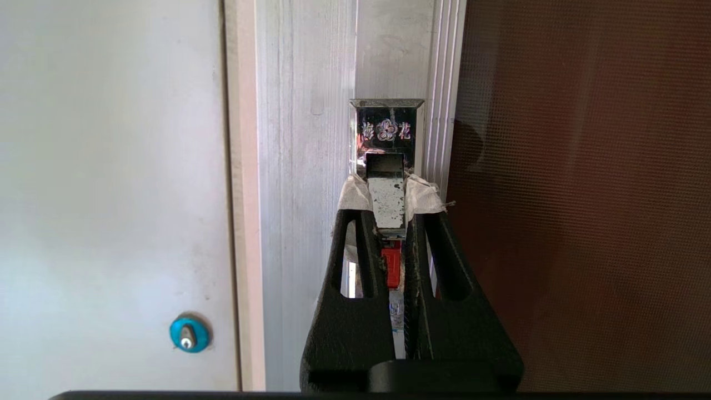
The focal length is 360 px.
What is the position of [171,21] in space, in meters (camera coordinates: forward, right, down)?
(0.337, -0.170, -0.169)

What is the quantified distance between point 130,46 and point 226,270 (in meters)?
0.245

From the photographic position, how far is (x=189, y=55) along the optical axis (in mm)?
347

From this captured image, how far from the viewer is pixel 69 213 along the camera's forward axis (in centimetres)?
39.6

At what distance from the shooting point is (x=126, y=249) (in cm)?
40.1

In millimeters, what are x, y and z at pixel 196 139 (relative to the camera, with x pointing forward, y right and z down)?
(368, -160, -63)

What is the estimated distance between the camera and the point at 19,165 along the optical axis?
0.388 meters

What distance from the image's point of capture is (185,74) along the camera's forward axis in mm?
352

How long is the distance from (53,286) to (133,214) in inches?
5.78

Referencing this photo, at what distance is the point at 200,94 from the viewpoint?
357mm

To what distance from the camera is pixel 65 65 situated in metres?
0.358

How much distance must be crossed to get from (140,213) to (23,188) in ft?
0.441

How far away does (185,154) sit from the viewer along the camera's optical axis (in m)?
0.372

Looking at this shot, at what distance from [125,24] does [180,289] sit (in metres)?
0.278

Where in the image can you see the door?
[583, 194]
